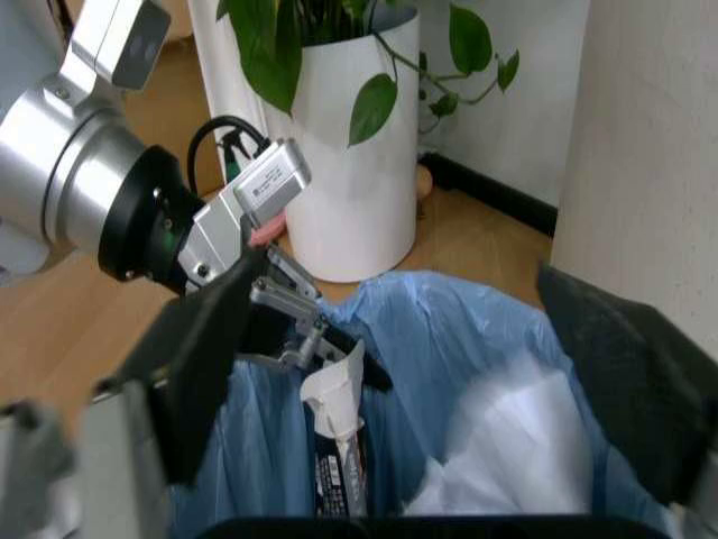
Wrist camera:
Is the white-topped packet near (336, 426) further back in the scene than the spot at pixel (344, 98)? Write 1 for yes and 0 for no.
0
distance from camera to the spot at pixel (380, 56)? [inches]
26.3 in.
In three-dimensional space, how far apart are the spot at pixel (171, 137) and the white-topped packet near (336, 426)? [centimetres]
118.2 cm.
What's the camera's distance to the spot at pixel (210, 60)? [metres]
1.008 m.
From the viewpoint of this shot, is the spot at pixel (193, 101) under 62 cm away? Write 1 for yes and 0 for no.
0
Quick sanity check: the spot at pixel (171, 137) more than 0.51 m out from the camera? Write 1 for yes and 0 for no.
1
